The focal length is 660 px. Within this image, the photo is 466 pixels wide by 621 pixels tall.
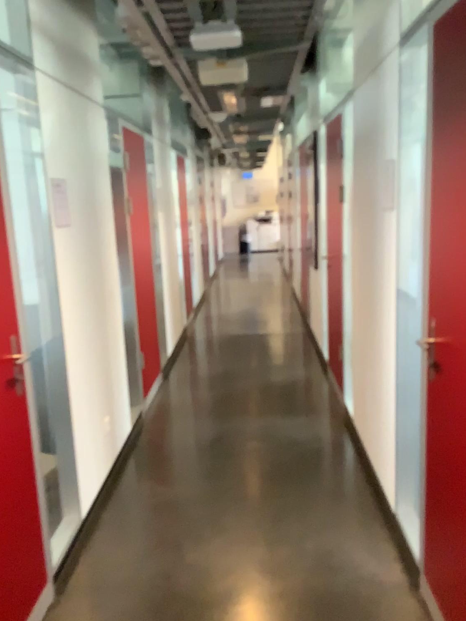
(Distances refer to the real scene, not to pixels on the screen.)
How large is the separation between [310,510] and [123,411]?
1641 millimetres

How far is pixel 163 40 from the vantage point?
3128 mm

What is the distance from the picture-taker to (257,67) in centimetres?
394

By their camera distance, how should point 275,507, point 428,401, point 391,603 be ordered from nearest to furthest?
point 428,401 < point 391,603 < point 275,507

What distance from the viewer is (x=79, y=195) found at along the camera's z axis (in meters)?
3.44

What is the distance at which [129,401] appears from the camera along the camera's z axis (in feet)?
15.4

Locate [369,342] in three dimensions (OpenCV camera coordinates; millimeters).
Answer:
(772, 181, 3734)

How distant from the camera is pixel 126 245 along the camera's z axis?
4703 mm

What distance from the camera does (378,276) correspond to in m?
3.37

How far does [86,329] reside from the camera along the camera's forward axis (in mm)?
3481

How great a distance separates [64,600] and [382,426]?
5.57 ft

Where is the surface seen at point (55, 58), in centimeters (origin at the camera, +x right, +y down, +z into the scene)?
(-84, -118, 312)

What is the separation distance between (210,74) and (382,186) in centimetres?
128

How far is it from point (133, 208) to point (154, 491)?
7.29ft

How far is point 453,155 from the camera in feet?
6.28

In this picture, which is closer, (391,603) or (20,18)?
(391,603)

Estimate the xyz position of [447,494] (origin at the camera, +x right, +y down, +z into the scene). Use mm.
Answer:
(672, 579, 2058)

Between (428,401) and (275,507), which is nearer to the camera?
(428,401)

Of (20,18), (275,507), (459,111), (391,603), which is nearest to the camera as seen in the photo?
(459,111)

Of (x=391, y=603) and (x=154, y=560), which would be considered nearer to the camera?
(x=391, y=603)

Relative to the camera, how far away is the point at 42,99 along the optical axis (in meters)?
2.96

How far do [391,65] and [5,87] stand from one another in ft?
5.37

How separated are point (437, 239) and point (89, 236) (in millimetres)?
2092
